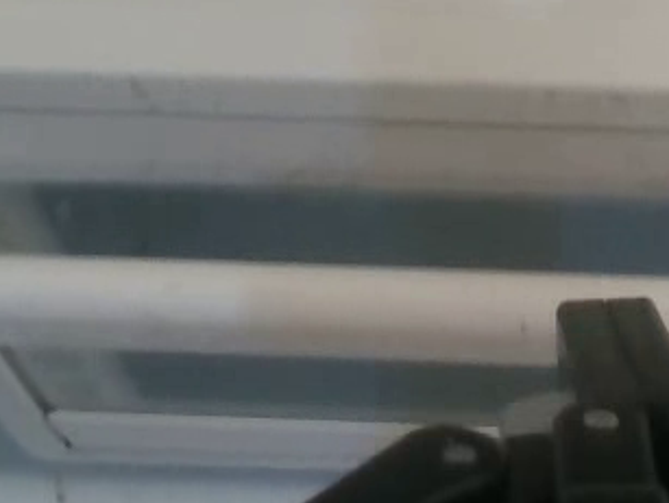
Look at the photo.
The depth of the handle bar at 334,301 is 29.6 cm.
As far as I can tell, the surface at 134,125 is 32.2 cm from the camera.
Between the surface at 336,297 and the surface at 293,190, the one that lies farther from the camera is the surface at 293,190.
The image puts the surface at 168,59 at a depth of 30.7 cm.
The surface at 234,25 is at a depth of 31.1 cm.
Seen from the camera, the surface at 188,129 lies at a depth of 32.2 cm.
